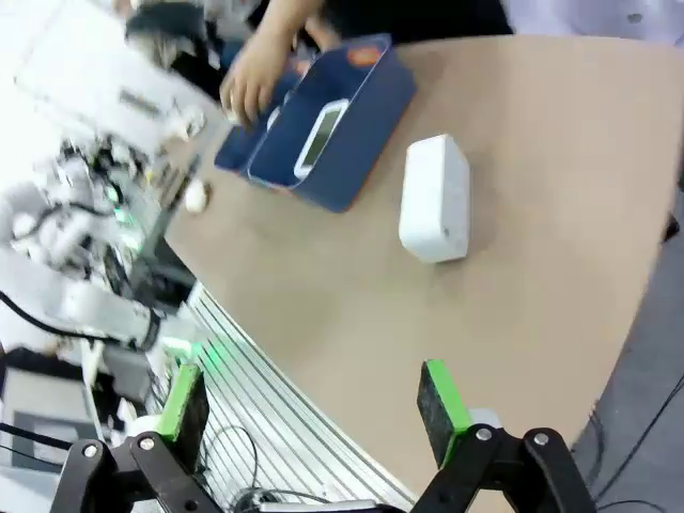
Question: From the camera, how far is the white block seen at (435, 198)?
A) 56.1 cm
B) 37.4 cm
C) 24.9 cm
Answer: B

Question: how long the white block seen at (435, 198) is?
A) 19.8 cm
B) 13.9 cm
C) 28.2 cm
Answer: B

